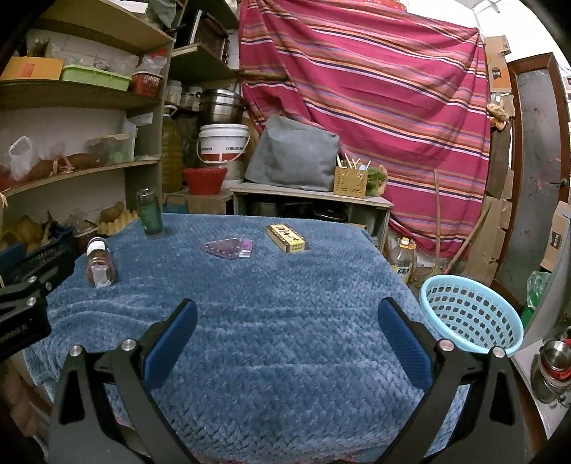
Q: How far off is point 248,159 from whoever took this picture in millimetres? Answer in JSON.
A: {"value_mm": 1252}
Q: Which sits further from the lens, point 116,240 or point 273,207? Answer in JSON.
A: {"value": "point 273,207"}
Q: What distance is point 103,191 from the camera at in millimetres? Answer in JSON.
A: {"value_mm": 771}
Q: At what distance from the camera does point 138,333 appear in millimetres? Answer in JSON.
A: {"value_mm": 210}
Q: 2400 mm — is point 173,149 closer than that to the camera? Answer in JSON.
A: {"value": true}
